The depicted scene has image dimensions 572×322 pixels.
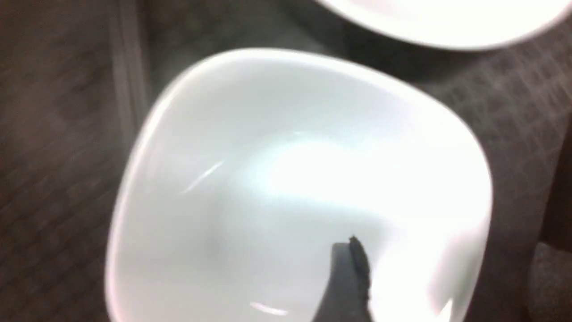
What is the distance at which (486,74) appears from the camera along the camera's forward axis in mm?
164

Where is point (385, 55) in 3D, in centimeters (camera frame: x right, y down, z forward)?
(3.8, -4.7, 16.8)

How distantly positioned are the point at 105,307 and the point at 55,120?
88 millimetres

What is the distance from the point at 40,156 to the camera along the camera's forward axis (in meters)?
0.186

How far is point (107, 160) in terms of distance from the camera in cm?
18.2

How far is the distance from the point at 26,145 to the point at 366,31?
0.527 feet

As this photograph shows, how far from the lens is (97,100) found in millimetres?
182

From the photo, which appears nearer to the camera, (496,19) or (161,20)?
(496,19)

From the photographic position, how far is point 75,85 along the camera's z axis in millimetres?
183

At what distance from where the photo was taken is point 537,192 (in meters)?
0.162

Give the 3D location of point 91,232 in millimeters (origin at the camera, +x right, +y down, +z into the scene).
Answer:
(-92, 29, 184)

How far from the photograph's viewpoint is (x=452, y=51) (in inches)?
6.49

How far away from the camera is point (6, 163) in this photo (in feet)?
0.618

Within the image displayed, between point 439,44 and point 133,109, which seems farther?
point 133,109

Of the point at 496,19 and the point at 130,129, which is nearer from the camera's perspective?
the point at 496,19

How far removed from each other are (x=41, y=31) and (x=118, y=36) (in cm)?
3.7

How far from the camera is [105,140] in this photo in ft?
0.598

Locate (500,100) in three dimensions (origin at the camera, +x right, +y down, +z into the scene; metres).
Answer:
(0.082, -0.027, 0.163)

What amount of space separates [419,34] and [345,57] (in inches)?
1.44
